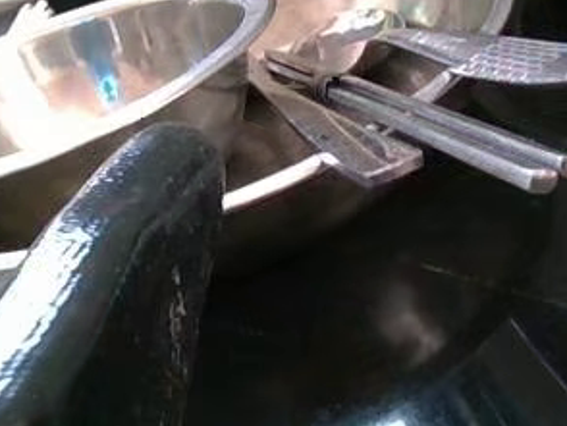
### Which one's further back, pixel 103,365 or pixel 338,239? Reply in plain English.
That would be pixel 338,239.

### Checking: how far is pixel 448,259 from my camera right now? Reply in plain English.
Estimated at 15.1 cm.

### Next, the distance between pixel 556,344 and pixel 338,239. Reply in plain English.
5.4 cm

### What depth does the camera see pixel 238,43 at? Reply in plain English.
Pixel 238,43 sits about 18.1 cm away.

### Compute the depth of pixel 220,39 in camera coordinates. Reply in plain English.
22.1 cm, roughly.

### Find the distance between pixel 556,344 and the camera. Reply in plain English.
Estimated at 12.5 cm.

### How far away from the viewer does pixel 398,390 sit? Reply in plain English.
Estimated at 13.0 cm.

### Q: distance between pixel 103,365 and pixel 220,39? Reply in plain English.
Close to 16.7 cm.

